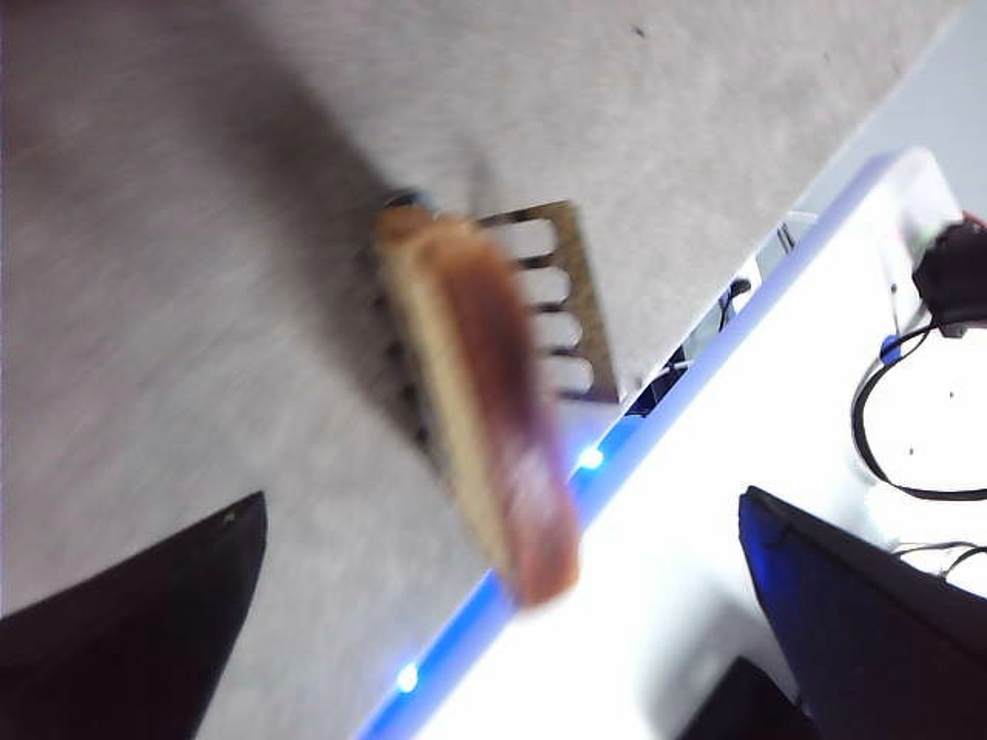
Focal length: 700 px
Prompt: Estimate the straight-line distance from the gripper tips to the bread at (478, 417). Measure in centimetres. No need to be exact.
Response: 6 centimeters

